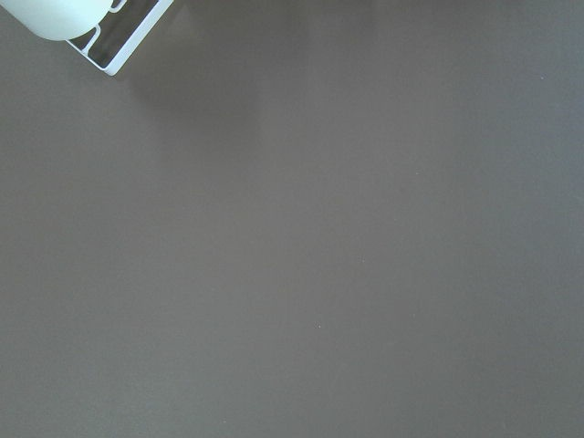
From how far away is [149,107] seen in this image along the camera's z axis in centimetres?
35.7

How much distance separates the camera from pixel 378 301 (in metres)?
0.344

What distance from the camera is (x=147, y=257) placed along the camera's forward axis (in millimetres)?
358

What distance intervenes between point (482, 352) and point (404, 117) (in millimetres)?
198

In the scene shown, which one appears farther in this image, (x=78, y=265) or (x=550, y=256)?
(x=78, y=265)

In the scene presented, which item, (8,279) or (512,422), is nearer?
(512,422)

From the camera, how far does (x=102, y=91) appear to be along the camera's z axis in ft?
1.181

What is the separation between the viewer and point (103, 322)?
36.1 cm

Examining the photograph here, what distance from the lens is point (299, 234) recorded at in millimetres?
349

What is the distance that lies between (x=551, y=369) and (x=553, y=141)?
0.180m

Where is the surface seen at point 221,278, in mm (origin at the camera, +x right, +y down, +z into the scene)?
(-59, 48, 353)

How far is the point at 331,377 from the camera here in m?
0.347

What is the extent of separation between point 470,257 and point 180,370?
25.6 centimetres

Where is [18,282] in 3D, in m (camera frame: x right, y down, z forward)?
(-0.237, 0.053, 0.366)

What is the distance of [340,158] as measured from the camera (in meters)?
0.346

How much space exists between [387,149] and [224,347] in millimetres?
211

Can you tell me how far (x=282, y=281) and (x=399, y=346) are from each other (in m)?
0.108

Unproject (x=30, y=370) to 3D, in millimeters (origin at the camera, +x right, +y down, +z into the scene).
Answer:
(-226, 129, 365)

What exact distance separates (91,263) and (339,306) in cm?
21.3

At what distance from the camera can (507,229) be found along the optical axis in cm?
33.7
